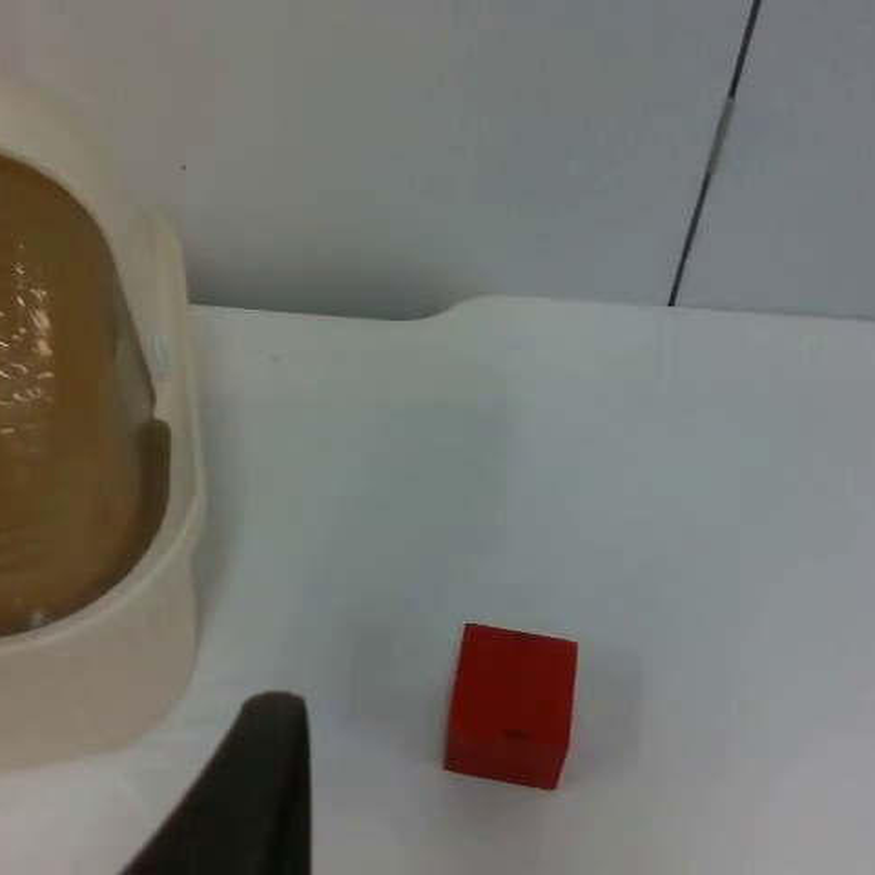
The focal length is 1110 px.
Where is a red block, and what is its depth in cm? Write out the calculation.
Location: (509, 733)
Opposite edges: (500, 779), (525, 633)
Size in pixels = √((525 − 500)² + (779 − 633)²) = 148 px
Physical size ≈ 6.6 cm
Depth = focal length × physical size / size in pixels = 1110 × 6.6 / 148 = 49.5 cm
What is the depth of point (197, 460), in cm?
44.0
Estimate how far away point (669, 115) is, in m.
0.571
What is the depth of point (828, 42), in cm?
52.8
